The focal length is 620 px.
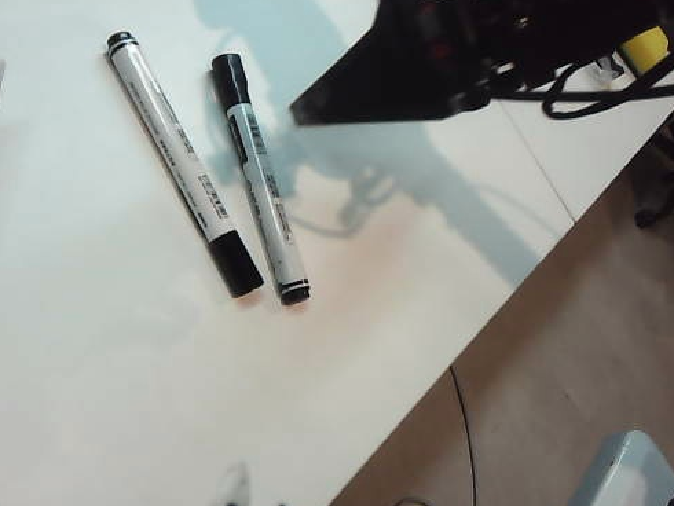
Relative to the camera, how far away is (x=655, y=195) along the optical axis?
8.117 ft

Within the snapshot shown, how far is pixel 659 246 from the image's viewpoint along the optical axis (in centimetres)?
234.2

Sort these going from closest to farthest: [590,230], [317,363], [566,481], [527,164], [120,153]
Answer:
[120,153]
[317,363]
[527,164]
[566,481]
[590,230]

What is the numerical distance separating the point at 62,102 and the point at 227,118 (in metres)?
0.086

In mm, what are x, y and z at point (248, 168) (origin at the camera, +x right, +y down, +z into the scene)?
(-48, -46, 337)

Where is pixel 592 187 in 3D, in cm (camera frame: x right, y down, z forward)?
(23.6, -6.0, 59.2)

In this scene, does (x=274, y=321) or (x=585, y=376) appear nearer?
(x=274, y=321)

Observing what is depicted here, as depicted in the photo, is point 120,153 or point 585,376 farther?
point 585,376

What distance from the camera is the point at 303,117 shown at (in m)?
0.303

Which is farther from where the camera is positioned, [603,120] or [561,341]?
[561,341]

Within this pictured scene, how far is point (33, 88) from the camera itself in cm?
28.7

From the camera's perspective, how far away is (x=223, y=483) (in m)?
0.271

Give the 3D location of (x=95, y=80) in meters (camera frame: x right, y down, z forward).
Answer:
(-0.119, -0.085, 0.309)

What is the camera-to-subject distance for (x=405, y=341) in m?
0.371

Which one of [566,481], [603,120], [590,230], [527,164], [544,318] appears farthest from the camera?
[590,230]

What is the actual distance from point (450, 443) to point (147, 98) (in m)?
1.208

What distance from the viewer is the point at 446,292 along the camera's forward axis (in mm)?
411

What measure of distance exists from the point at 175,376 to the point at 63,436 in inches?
2.09

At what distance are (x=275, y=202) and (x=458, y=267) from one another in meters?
0.154

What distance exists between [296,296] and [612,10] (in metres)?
0.189

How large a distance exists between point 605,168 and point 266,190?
0.419m

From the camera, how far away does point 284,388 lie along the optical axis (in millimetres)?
308

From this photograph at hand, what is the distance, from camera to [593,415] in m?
1.723
